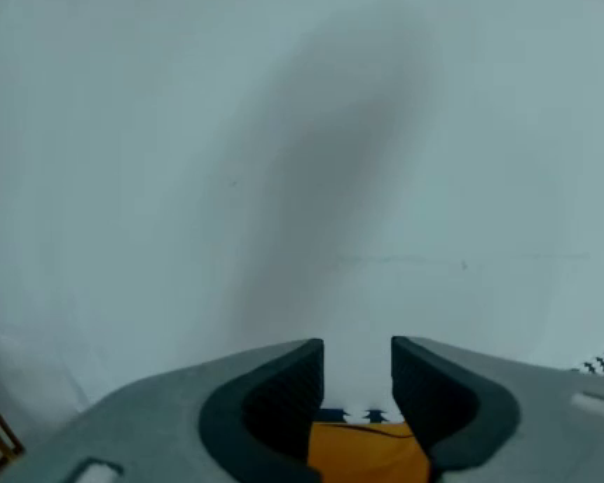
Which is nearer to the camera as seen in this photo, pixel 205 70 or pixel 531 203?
pixel 531 203

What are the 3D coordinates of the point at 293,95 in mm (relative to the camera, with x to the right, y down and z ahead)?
(-21, -208, 273)

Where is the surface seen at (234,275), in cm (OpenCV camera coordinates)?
(-10.4, 5.1, 33.0)

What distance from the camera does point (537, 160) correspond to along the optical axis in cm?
19.6

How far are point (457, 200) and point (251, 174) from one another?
11.80 inches

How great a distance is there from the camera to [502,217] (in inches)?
8.99

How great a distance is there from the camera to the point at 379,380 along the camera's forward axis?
11.99 inches

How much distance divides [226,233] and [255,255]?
0.186 feet

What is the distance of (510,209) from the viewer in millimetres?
223

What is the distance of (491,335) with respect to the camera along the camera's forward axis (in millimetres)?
253

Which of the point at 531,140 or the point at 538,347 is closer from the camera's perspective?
the point at 531,140

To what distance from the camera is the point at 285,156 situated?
0.289 metres

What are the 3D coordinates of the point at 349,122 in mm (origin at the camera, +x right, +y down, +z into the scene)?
(59, -165, 263)

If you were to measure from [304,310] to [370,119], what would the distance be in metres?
0.292

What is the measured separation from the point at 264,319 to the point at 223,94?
35.5 centimetres

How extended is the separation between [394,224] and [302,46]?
12.06 inches

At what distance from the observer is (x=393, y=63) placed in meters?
0.234

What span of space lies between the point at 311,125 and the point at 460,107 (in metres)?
0.224

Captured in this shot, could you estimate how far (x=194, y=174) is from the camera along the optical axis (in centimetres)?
32.2

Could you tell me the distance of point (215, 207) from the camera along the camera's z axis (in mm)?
322

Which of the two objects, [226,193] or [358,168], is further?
[226,193]
